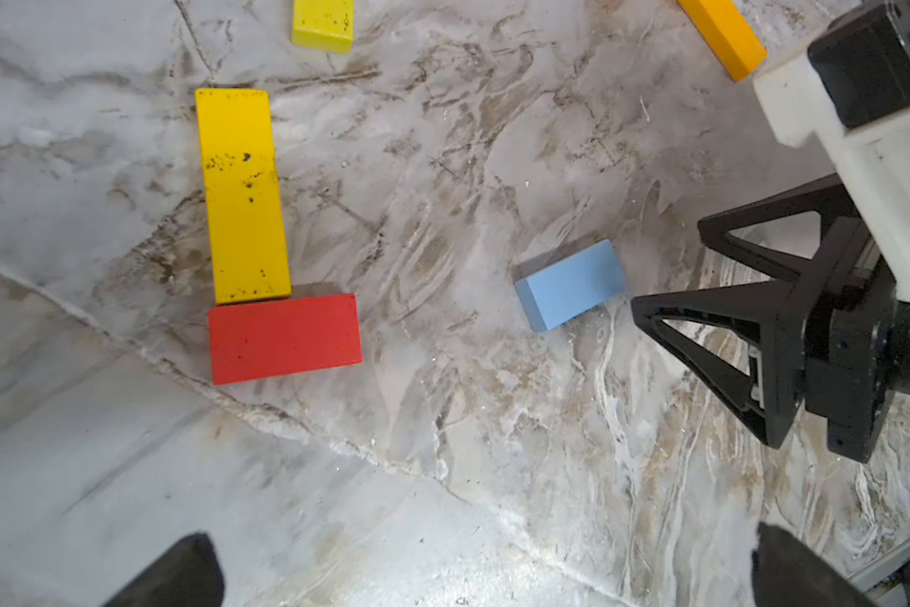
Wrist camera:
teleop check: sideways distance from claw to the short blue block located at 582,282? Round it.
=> Right 5 centimetres
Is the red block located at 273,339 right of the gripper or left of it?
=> Left
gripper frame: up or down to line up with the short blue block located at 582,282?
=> Down
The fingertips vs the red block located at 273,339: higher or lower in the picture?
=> Lower
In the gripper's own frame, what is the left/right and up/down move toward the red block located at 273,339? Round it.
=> Left 9 centimetres, then down 4 centimetres
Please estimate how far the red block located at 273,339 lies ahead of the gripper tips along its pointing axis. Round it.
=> 12 centimetres
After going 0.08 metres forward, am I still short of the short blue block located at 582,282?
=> Yes
